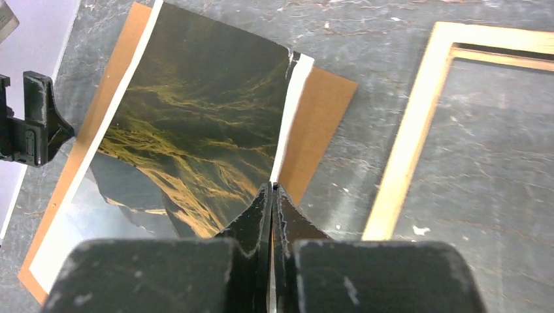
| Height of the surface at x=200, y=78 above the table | 0mm |
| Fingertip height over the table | 111mm |
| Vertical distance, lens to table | 251mm |
